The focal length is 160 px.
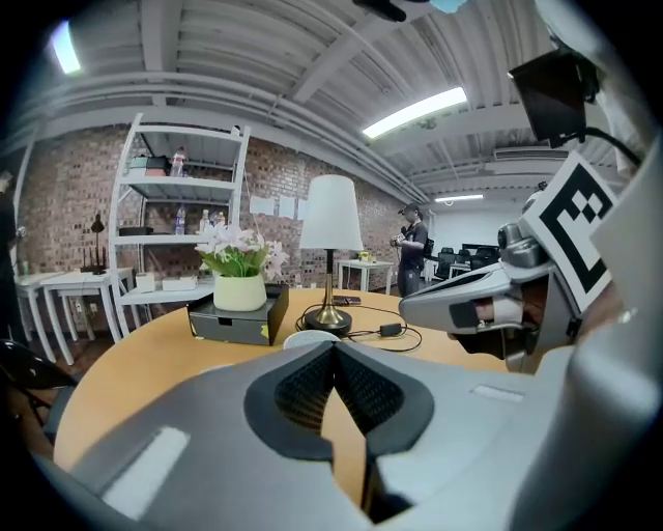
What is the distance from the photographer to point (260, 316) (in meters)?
0.297

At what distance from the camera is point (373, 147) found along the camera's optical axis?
232.9cm

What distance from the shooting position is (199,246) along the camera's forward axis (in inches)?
10.65

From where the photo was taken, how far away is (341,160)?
235.4 cm

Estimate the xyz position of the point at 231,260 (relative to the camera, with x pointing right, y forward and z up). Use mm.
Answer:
(-209, 298, 10)

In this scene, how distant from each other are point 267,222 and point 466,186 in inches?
193.22

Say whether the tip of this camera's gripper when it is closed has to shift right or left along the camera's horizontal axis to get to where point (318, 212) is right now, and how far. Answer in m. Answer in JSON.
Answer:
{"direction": "left", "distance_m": 0.034}

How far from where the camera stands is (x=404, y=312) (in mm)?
125

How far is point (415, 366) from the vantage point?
0.208ft

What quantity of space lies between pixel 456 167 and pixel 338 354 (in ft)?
12.320

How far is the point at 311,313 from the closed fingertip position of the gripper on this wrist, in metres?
0.329

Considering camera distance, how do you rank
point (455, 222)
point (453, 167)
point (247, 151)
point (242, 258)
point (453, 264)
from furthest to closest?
point (455, 222)
point (453, 264)
point (453, 167)
point (247, 151)
point (242, 258)

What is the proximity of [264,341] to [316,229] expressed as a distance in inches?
10.18

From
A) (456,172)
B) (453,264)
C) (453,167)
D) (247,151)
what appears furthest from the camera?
(453,264)

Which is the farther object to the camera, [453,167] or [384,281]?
[384,281]

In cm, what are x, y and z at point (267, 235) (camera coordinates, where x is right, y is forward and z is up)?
(-75.7, 178.9, 35.9)

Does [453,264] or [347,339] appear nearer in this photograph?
[347,339]

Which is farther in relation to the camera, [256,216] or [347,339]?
[256,216]

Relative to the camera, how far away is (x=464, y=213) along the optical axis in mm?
3673

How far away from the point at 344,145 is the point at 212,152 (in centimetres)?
169.5

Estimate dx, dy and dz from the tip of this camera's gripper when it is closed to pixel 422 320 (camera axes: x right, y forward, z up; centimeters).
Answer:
(6.6, 0.3, 0.9)

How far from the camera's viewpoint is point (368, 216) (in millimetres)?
2937

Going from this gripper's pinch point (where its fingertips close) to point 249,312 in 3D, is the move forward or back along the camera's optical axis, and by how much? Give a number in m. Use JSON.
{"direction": "forward", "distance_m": 0.201}

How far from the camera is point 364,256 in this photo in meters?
2.668

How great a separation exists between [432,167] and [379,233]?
198.0 cm

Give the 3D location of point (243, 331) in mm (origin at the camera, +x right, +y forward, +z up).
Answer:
(-178, 284, -135)

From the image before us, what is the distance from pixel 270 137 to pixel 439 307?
2413 millimetres
